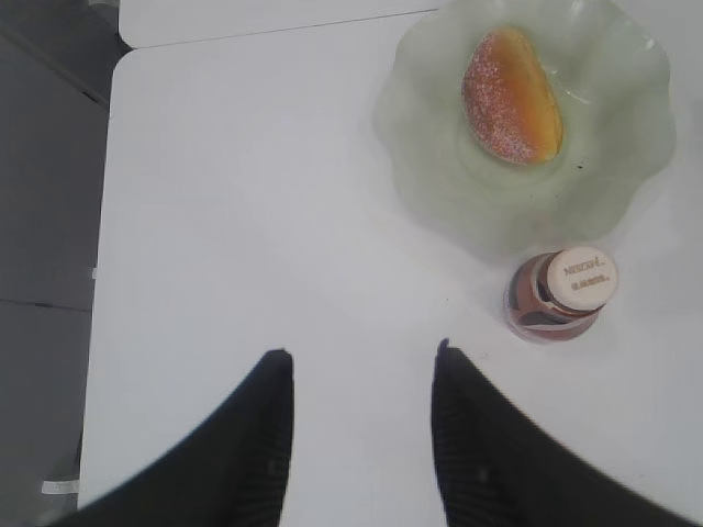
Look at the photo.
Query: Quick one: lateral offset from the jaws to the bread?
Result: Right by 0.113 m
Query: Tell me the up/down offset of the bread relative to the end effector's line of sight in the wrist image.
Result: Up by 0.023 m
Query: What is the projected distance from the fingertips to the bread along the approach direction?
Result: 0.310 m
